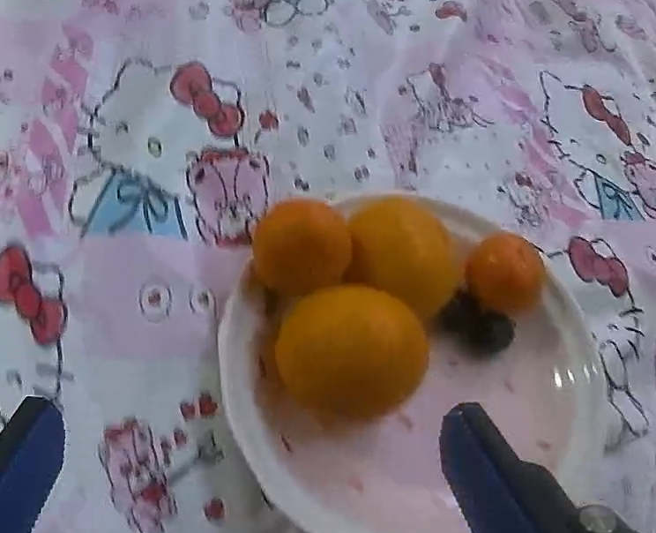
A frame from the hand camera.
Weighing the glossy pink cartoon-print cloth at (248, 67) against the shallow pink plate at (530, 438) for camera distance, the nearer is the shallow pink plate.
The camera is separated from point (473, 61) by 15.6 inches.
The camera is separated from point (72, 300) by 8.8 inches.
Looking through the camera, point (52, 56) is about 11.3 inches away.
Of point (486, 55) and point (257, 142), the shallower in depth is point (257, 142).
The range from the camera to point (519, 181) is 13.6 inches.
